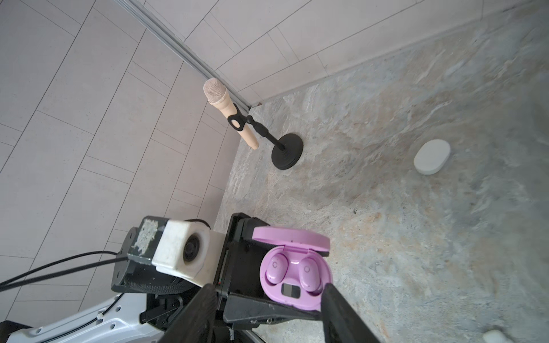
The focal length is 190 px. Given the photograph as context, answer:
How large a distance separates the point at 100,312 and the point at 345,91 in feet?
2.214

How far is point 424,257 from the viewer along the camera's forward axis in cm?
32.1

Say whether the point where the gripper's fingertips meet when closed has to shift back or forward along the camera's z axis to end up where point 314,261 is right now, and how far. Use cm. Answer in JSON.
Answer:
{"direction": "forward", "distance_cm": 4.7}

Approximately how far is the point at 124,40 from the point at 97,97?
0.195m

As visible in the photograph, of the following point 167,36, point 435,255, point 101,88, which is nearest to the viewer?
point 435,255

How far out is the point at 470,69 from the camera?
1.181 ft

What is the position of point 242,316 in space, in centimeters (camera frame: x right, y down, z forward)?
(-1.9, 10.1, 15.6)

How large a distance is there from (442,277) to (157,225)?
0.405m

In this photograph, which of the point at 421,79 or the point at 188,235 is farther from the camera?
the point at 421,79

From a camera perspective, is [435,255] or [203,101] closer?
[435,255]

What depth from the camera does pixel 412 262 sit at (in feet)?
1.078

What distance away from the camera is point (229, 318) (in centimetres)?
15.9

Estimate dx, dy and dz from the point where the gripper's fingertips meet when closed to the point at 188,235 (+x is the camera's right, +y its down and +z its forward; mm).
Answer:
(-56, -15, 42)

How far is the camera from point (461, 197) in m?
0.315

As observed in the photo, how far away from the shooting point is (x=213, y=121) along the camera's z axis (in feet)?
2.704

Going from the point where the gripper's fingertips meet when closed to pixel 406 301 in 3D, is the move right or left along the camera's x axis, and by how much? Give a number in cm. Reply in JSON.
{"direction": "right", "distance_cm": 23.3}

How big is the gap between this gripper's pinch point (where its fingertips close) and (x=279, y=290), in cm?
5.5

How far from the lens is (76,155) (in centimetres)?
54.7

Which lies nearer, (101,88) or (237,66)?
(101,88)

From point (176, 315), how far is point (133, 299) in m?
0.074

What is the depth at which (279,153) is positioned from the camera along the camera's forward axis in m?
0.619

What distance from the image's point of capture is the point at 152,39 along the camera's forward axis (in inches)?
25.92

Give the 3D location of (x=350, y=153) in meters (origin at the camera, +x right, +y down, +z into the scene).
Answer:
(0.208, -0.065, 0.470)

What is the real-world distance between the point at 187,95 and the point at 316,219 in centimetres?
65.0

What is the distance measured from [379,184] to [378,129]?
0.126 m

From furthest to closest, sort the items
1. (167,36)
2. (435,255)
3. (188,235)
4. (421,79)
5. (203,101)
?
1. (203,101)
2. (167,36)
3. (421,79)
4. (435,255)
5. (188,235)

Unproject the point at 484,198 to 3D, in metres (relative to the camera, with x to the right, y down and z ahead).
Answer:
(0.339, 0.024, 0.296)
